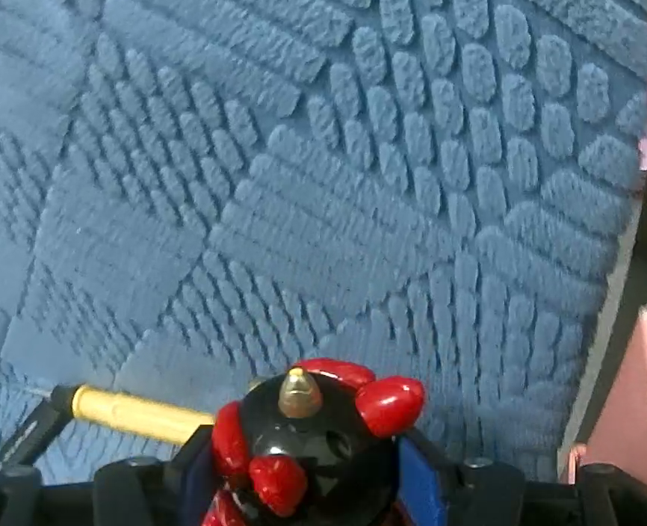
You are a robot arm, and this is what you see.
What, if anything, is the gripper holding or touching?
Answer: This cannot be clearly determined.
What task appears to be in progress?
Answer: The task is not clear from this picture, although the camera is facing a quilted textile.
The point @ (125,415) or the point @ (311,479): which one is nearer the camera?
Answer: the point @ (311,479)
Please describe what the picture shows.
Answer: The picture shows a blue quilted textile filling most of the view, with a rounded black and glossy red object, a yellow rod with a dark end, and black hardware along the bottom edge, and pink items at the right edge.
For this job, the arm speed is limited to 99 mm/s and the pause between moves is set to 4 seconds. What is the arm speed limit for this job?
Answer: The arm speed limit is 99 mm/s.
